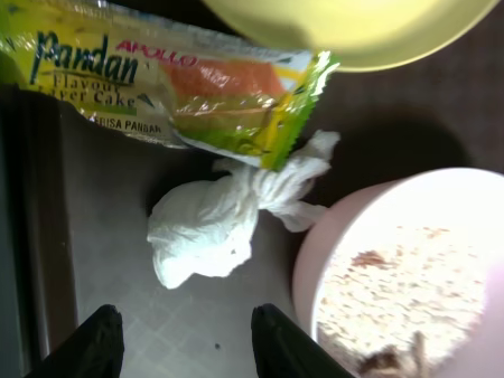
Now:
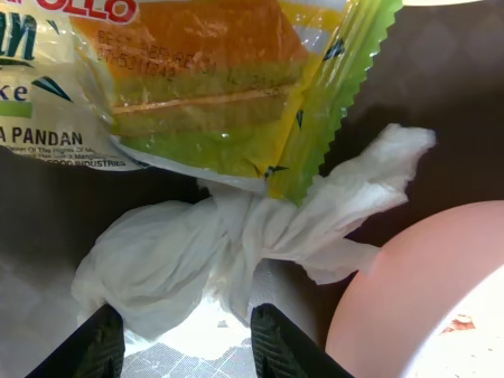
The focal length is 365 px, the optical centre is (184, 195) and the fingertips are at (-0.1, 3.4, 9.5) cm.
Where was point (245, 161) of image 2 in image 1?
[248, 147]
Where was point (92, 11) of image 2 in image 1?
[172, 60]
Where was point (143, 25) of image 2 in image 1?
[198, 70]
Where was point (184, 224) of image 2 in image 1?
[218, 184]
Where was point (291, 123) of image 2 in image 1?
[274, 128]
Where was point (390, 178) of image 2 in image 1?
[320, 156]
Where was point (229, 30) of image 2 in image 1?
[244, 76]
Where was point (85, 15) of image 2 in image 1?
[168, 62]
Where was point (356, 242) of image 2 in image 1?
[311, 204]
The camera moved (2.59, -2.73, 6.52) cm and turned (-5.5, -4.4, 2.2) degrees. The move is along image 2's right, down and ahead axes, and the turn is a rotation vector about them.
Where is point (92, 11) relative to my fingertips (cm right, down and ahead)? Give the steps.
Same point in image 1: (172, 60)
Lens distortion: small
Without the rotation = (172, 60) rotated by (5.5, 4.4, -2.2) degrees = (194, 19)
Parallax in x = 194 - 92 = 102 px
Pixels from centre = 194 - 184 = 10 px
Depth = (focal length * move right - pixels from centre * move ahead) / parallax = (365 * 2.59 - 10 * 6.52) / 102 = (945.35 - 65.2) / 102 = 880.15 / 102 = 8.6 cm
Right of the camera = (x - centre x) * depth / focal length = (92 - 184) * 8.6 / 365 = -2.2 cm
Down from the camera = (y - centre y) * depth / focal length = (11 - 195) * 8.6 / 365 = -4.3 cm
From the fingertips = (right, down, depth) - fingertips = (-2.2, -4.3, 8.6) - (-0.1, 3.4, 9.5) = (-2.1, -7.7, -0.9) cm
Between the fingers? no
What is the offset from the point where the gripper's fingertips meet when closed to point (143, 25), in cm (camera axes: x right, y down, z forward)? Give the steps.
Same point in image 1: (198, 70)
Lens distortion: small
Without the rotation = (198, 70) rotated by (5.5, 4.4, -2.2) degrees = (222, 28)
Parallax in x = 222 - 143 = 79 px
Pixels from centre = 222 - 184 = 38 px
Depth = (focal length * move right - pixels from centre * move ahead) / parallax = (365 * 2.59 - 38 * 6.52) / 79 = (945.35 - 247.76) / 79 = 697.59 / 79 = 8.8 cm
Right of the camera = (x - centre x) * depth / focal length = (143 - 184) * 8.8 / 365 = -1.0 cm
Down from the camera = (y - centre y) * depth / focal length = (25 - 195) * 8.8 / 365 = -4.1 cm
From the fingertips = (right, down, depth) - fingertips = (-1.0, -4.1, 8.8) - (-0.1, 3.4, 9.5) = (-0.9, -7.5, -0.7) cm
Between the fingers? no
